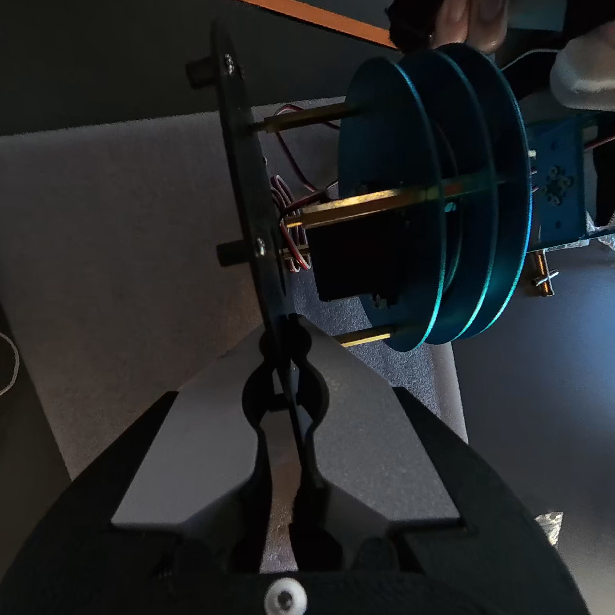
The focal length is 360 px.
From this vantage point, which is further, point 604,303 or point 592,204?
point 604,303

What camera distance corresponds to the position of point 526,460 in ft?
1.051

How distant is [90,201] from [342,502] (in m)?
0.217

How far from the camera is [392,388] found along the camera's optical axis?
0.311 feet

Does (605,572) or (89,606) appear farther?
(605,572)

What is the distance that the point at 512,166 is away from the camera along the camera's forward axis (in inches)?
4.82

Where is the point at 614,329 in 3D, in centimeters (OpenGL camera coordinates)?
(29.3, -2.7, -35.9)

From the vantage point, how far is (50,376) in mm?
196

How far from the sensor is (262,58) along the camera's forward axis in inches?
9.74

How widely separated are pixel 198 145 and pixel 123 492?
0.215 metres

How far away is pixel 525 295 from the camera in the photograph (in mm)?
321

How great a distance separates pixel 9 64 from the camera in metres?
0.200

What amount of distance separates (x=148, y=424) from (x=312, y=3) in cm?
76.1

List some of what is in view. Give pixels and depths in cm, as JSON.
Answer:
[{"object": "stacked blue discs", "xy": [456, 198], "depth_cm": 12.7}]

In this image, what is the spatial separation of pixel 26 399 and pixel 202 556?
0.202 meters

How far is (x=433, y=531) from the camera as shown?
0.195 feet

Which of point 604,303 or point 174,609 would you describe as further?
point 604,303

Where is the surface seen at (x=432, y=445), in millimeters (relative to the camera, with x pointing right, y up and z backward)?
(27, -31, -77)
